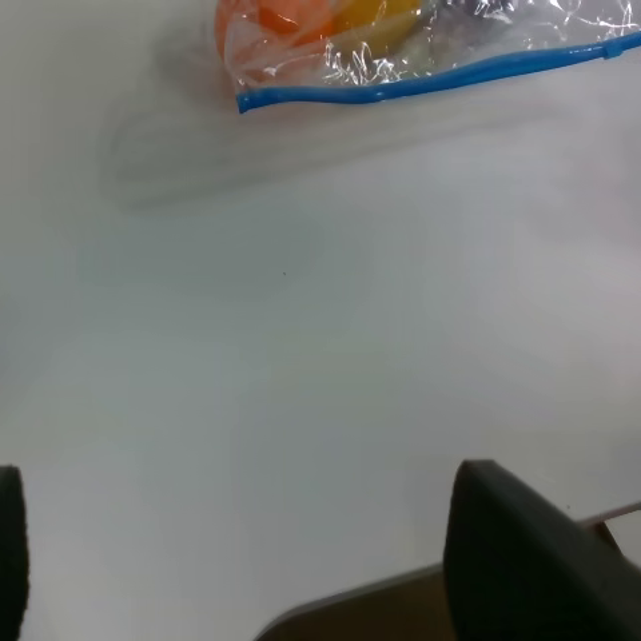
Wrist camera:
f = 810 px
Along the approach vector, what's the offset from the TCP to the brown strip at pixel (361, 608)? That'd be 18.1cm.
Which side would I find the brown strip at pixel (361, 608) on relative to my fingers, left or right? The answer is right.
